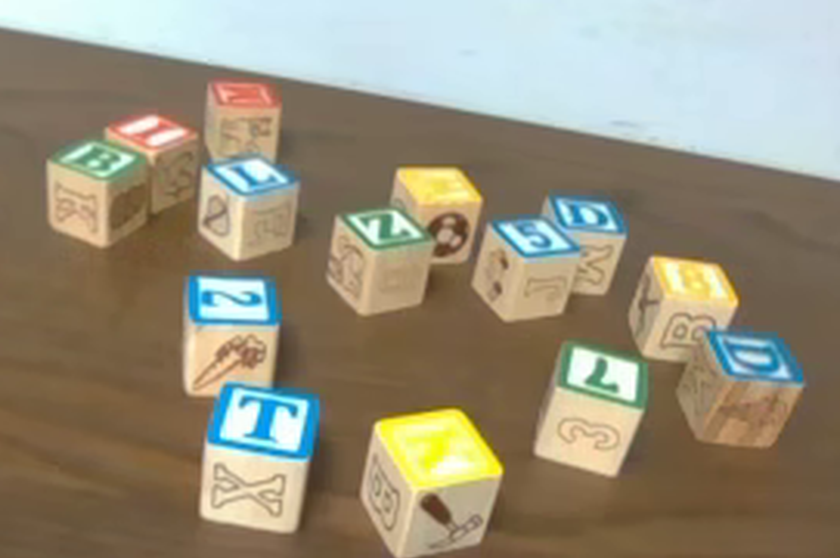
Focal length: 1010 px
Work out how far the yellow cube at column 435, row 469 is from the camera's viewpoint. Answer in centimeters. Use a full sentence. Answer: From the lens, the yellow cube at column 435, row 469 is about 28.4 cm away.
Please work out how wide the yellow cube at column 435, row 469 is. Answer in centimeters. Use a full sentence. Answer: The span of the yellow cube at column 435, row 469 from edge to edge is 4.3 cm.
